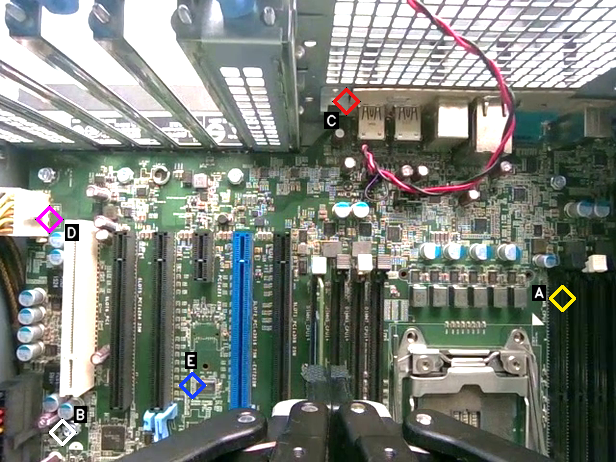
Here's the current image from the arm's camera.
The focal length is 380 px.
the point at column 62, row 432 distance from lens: 194 millimetres
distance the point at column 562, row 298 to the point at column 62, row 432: 270 millimetres
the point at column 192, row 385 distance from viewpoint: 196 millimetres
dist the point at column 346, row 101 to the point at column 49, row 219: 165 millimetres
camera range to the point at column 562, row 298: 196 millimetres
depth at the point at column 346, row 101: 174 millimetres
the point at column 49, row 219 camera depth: 198 millimetres
